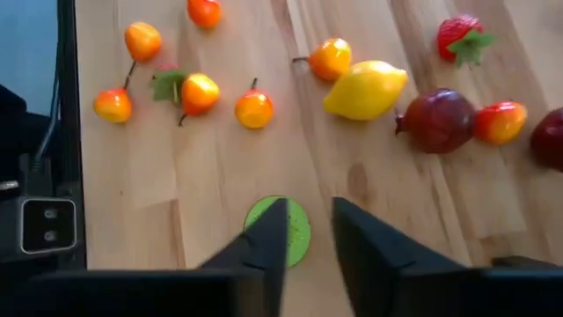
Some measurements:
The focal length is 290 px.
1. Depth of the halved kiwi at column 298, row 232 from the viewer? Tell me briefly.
20 centimetres or so.
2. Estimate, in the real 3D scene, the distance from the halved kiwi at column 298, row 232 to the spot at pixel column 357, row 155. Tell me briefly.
I'd say 8 centimetres.
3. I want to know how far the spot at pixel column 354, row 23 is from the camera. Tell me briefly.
I'd estimate 25 centimetres.
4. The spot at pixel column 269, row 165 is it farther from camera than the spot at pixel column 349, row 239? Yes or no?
Yes.
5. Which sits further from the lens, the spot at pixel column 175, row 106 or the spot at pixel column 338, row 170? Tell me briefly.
Looks like the spot at pixel column 175, row 106.
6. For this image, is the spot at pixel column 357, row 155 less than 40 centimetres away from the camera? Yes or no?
Yes.
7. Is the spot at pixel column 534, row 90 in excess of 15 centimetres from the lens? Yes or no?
Yes.
